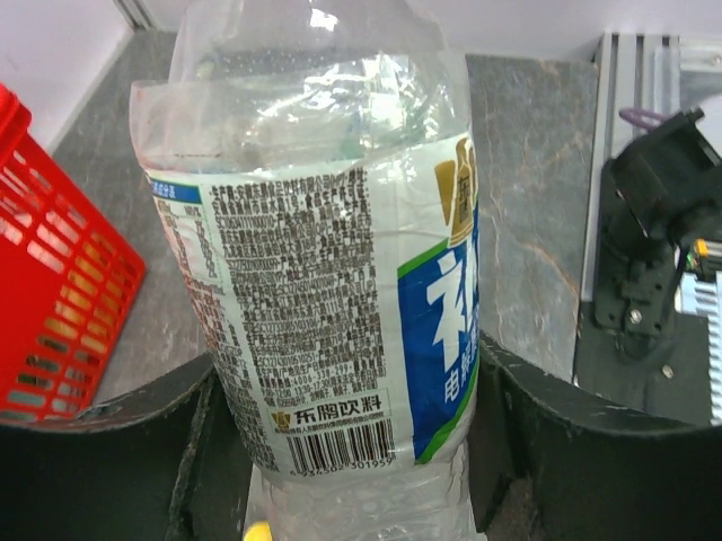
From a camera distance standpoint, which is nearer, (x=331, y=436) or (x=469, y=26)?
(x=331, y=436)

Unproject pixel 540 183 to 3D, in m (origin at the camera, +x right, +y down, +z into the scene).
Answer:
(0.195, -0.100, 0.496)

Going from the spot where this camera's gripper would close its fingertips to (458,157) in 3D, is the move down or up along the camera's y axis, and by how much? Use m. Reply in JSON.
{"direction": "up", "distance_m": 0.037}

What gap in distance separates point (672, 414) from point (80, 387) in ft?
1.79

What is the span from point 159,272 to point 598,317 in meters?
0.47

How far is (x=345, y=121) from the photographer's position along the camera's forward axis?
0.06 m

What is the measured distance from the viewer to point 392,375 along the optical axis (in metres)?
0.08

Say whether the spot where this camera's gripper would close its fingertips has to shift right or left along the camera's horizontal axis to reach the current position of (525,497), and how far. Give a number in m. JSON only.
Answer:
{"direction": "right", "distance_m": 0.031}

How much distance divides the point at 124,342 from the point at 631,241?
1.721 ft

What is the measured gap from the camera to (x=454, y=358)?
0.274 feet

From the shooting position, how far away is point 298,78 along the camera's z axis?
0.205 ft

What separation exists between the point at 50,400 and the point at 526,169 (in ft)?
1.75

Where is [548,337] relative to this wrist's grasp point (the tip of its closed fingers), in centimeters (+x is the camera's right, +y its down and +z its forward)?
(17.6, 4.4, 27.4)

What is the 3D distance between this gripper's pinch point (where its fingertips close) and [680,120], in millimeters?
320

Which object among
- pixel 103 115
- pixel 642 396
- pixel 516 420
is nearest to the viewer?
pixel 516 420

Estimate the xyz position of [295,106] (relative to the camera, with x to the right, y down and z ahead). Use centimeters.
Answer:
(-1.0, -2.3, 6.2)

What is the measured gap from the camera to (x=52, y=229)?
1.195ft

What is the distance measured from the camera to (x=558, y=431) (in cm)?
6.6

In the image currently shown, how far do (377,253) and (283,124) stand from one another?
23 mm

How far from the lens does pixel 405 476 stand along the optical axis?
0.09 m

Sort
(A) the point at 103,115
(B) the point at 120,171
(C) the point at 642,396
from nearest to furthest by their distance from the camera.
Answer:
(C) the point at 642,396 < (B) the point at 120,171 < (A) the point at 103,115

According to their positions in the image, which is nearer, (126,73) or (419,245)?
(419,245)

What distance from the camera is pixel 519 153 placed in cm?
51.6

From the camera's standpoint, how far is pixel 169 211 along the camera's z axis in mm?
68

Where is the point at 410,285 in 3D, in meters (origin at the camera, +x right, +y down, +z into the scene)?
(0.007, 0.002, 0.073)

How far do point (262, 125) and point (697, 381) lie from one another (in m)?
0.46

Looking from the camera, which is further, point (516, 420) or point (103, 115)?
point (103, 115)
